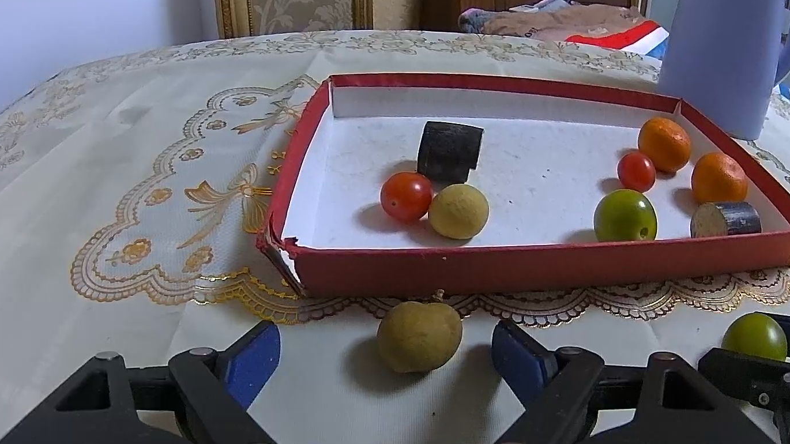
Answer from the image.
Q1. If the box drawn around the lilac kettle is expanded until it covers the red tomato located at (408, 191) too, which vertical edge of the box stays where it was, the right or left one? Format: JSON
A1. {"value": "right"}

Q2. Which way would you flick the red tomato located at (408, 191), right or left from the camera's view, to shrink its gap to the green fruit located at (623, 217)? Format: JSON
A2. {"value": "right"}

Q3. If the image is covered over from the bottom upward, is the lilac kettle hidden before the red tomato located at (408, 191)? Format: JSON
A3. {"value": "no"}

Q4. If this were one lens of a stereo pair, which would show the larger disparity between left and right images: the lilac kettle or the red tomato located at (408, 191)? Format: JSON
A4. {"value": "the red tomato"}

